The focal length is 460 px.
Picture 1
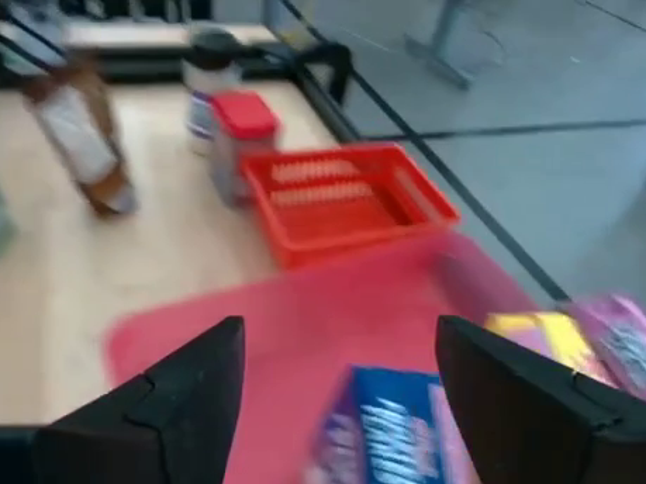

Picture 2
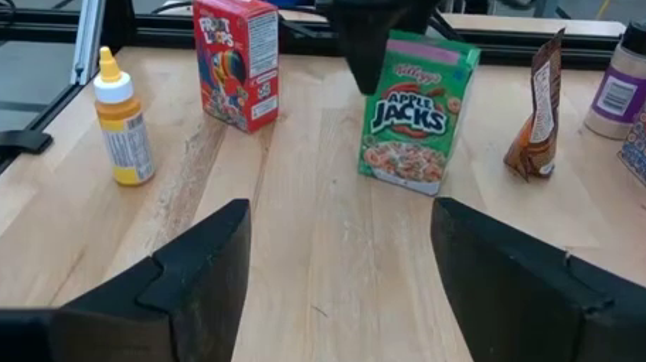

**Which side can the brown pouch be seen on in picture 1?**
left

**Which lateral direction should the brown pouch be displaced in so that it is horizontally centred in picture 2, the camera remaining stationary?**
left

